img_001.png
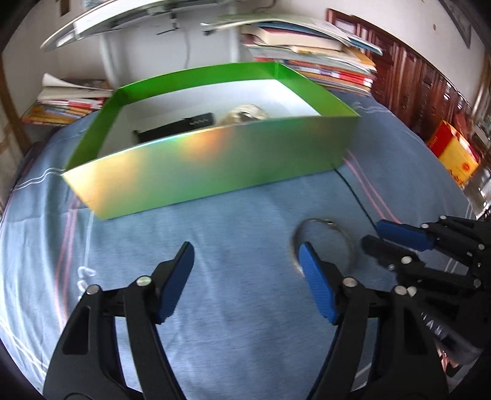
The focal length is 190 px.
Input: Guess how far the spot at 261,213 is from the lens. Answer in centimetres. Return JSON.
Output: {"result_cm": 16.7}
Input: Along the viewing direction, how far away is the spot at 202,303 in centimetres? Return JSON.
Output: {"result_cm": 11.9}
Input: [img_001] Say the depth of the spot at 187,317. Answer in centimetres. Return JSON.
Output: {"result_cm": 11.1}
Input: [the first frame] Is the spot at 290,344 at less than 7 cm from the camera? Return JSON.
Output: {"result": false}
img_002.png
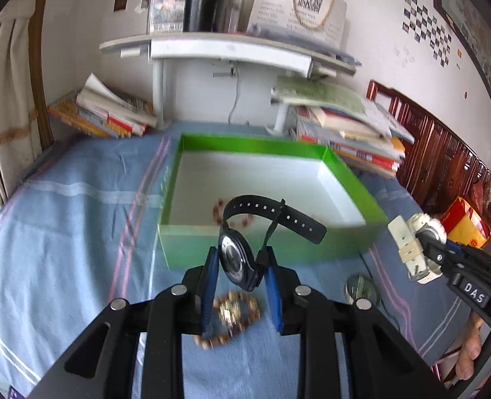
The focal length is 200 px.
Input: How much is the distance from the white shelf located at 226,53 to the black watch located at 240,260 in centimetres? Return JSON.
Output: {"result_cm": 27.5}
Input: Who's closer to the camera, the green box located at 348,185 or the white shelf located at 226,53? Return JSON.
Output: {"result": "white shelf"}
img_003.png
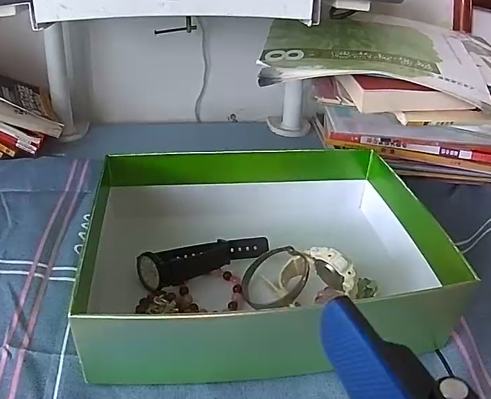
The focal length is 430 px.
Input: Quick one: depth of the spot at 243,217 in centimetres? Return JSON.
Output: {"result_cm": 43.7}
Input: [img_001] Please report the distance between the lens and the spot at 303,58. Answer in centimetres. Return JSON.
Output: {"result_cm": 28.8}
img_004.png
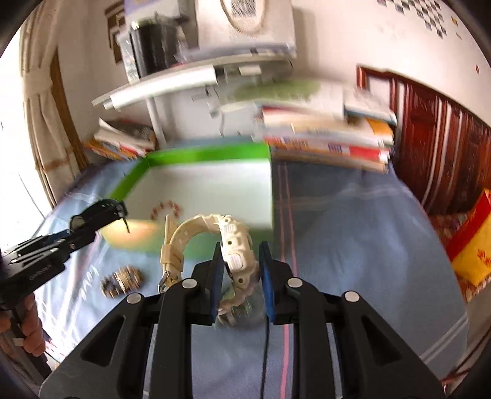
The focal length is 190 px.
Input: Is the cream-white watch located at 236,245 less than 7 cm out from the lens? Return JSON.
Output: {"result": false}
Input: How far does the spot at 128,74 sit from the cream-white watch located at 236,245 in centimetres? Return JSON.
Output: {"result_cm": 55.5}
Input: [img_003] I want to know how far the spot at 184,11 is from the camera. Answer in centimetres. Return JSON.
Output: {"result_cm": 32.9}
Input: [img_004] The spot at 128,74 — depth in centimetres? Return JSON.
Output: {"result_cm": 36.8}
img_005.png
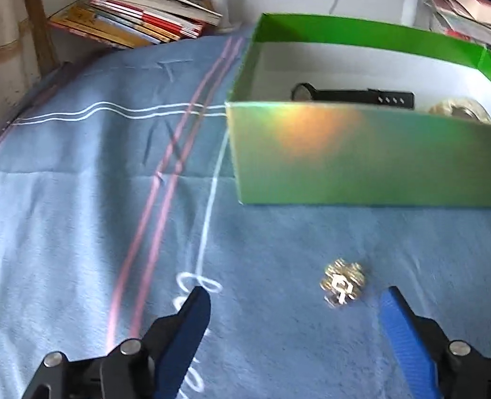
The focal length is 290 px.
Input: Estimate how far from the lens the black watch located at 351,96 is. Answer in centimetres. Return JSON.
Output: {"result_cm": 22.6}
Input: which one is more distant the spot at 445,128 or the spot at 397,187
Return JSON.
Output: {"result": "spot at 397,187"}
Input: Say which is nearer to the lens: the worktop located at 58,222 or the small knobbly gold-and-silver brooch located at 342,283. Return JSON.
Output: {"result": "small knobbly gold-and-silver brooch"}
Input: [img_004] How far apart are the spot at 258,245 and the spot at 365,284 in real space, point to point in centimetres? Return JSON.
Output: {"result_cm": 15.0}
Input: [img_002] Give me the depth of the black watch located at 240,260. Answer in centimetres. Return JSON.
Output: {"result_cm": 11.0}
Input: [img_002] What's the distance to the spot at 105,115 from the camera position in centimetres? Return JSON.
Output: {"result_cm": 36.6}
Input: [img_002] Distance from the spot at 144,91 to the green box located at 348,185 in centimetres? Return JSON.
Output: {"result_cm": 57.1}
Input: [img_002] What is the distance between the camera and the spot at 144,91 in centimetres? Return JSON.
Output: {"result_cm": 47.8}
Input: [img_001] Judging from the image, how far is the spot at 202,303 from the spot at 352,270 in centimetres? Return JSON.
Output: {"result_cm": 12.2}
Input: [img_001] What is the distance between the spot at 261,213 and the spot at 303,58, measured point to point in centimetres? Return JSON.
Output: {"result_cm": 32.7}
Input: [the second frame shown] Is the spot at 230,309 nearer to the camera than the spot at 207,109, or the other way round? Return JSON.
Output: {"result": "spot at 230,309"}
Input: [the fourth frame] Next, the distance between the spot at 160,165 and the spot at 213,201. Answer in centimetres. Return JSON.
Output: {"result_cm": 16.0}
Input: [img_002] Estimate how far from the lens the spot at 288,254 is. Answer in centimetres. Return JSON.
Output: {"result_cm": 21.6}
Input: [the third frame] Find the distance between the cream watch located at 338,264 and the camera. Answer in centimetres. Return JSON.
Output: {"result_cm": 32.0}
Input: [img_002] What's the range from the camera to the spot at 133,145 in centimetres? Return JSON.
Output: {"result_cm": 39.2}
